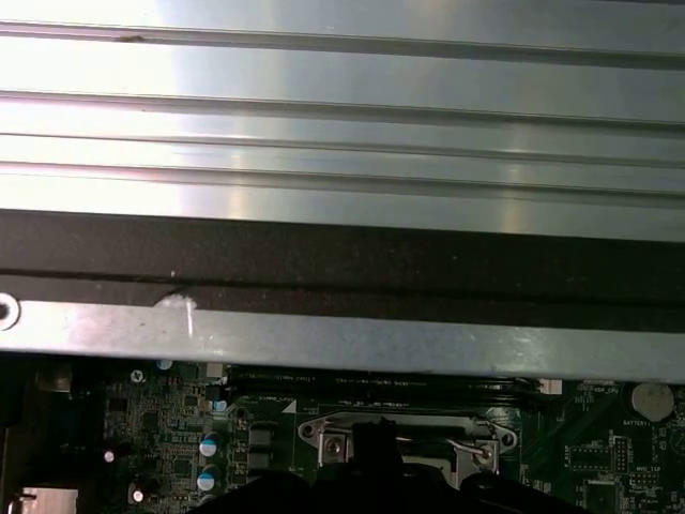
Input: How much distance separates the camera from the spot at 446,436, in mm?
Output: 195
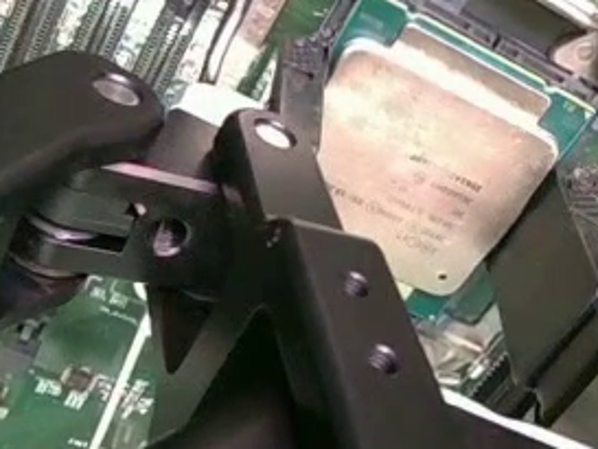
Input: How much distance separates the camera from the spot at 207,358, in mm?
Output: 105
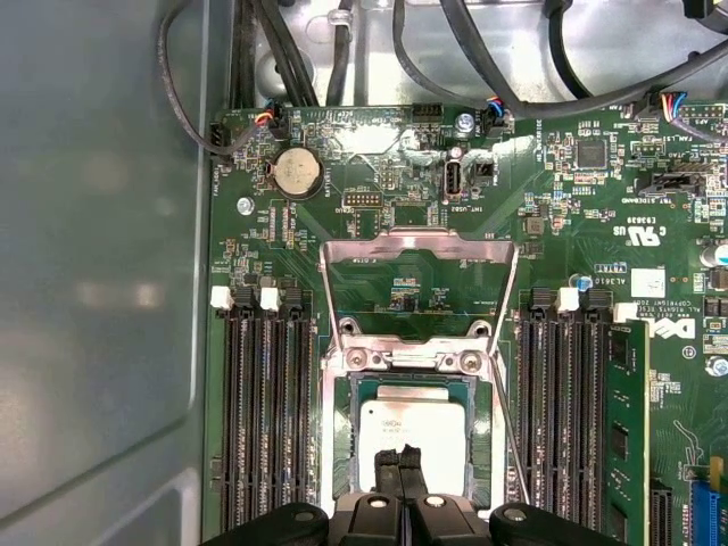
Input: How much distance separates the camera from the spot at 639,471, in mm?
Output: 151
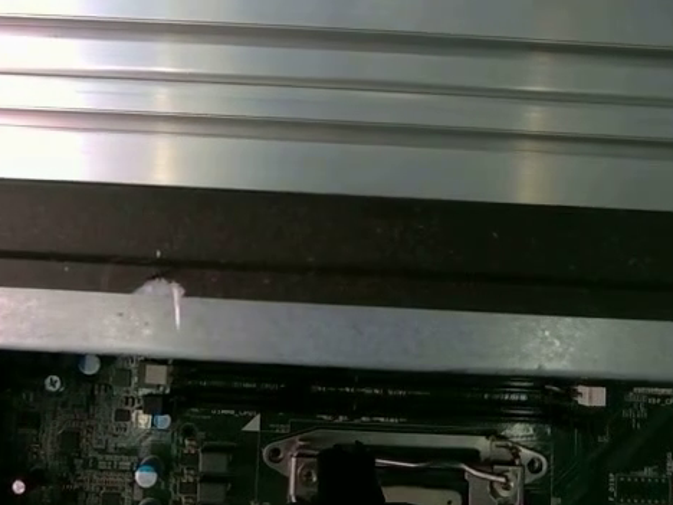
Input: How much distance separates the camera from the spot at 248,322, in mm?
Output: 61
